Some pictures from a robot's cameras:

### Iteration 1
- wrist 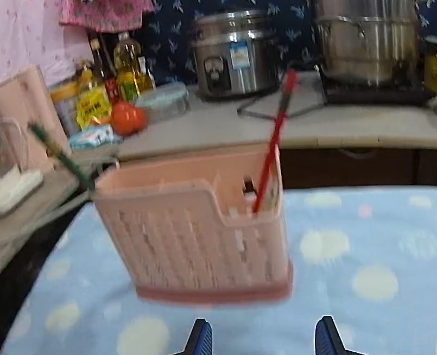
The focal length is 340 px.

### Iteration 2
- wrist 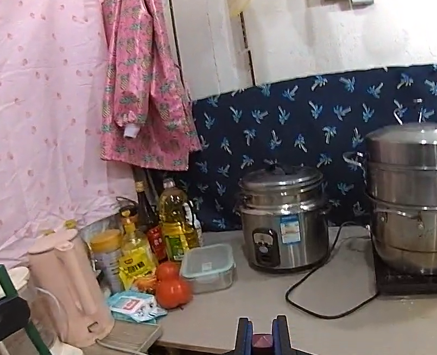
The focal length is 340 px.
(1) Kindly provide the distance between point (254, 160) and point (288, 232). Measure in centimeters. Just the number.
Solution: 37.2
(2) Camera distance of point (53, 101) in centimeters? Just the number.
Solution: 95.9
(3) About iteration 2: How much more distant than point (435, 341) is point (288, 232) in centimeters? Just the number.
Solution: 36.0
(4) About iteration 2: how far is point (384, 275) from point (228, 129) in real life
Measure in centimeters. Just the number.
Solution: 70.2
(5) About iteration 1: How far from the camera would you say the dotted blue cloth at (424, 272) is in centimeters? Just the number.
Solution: 30.6
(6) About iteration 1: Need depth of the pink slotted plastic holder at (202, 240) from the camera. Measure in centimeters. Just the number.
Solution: 31.1
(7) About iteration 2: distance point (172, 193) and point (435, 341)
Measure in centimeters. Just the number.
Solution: 81.0
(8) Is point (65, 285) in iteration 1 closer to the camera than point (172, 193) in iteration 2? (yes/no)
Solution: Yes.
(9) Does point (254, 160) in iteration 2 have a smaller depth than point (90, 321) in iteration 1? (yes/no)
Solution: No.
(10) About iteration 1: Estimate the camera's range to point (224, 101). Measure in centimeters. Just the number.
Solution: 97.7
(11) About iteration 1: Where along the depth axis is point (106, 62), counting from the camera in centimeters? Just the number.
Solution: 109.7
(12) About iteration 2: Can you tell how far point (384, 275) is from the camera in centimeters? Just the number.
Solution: 68.3
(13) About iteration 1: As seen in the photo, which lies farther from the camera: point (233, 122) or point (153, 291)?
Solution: point (233, 122)
